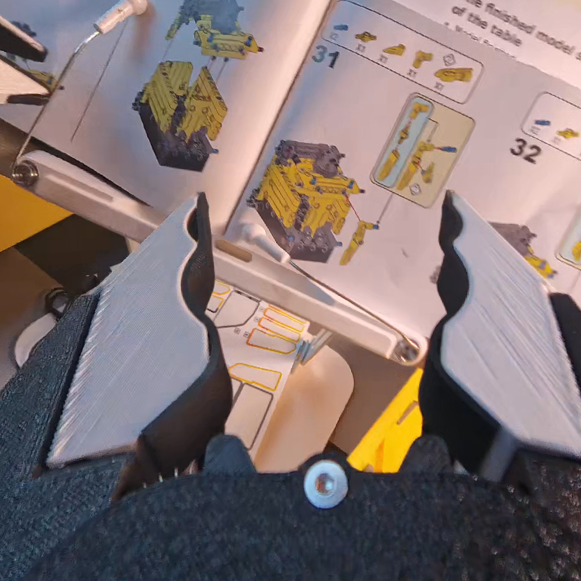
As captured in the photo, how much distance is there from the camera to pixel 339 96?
15.7cm

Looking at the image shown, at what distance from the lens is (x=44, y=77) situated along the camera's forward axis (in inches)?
7.11

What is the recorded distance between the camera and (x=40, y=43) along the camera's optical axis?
0.18m

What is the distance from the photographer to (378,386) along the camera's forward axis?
0.37 metres

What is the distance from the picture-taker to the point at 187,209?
0.12m

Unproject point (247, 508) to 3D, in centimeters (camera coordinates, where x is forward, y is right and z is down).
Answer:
(5.5, -0.5, 2.6)

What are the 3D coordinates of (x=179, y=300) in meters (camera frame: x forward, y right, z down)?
(0.090, -0.023, 0.001)

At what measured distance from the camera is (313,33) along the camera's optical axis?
0.15m

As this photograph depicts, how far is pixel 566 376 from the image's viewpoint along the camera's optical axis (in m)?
0.07

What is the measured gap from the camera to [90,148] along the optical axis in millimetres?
186

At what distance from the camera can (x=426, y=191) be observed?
159mm

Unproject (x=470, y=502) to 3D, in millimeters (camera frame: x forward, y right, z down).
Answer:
(53, 24, 26)
